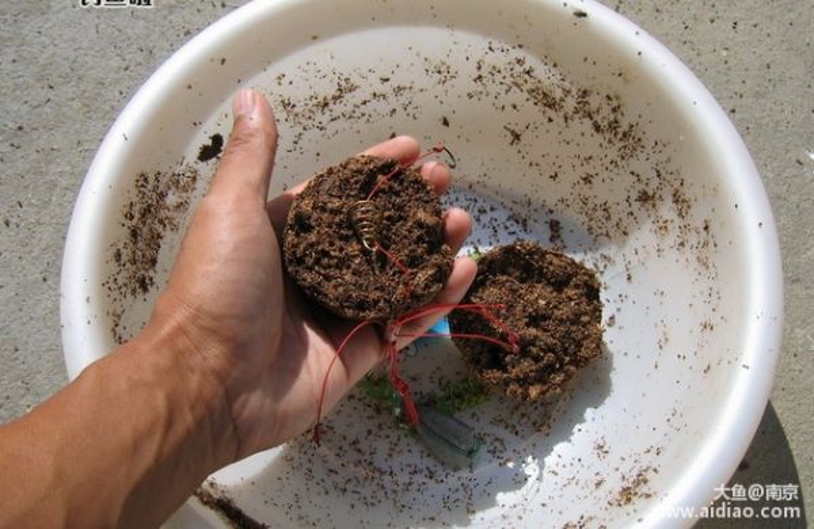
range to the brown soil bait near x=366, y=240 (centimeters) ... 58.4
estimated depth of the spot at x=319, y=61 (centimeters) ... 65.1
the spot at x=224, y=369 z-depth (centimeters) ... 55.9
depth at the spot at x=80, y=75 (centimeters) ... 74.1
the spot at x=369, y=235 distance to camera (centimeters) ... 58.3
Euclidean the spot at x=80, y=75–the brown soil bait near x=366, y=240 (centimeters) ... 26.2
